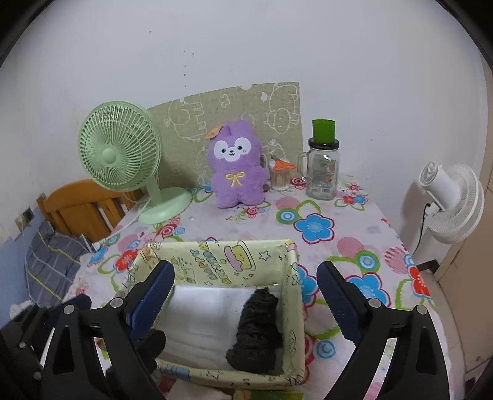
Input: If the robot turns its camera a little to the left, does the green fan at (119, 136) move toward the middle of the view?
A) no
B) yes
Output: B
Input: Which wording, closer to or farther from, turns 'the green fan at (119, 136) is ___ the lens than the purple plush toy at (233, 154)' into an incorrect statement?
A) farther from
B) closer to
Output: A
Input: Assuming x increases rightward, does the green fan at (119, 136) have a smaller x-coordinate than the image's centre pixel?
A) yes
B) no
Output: A
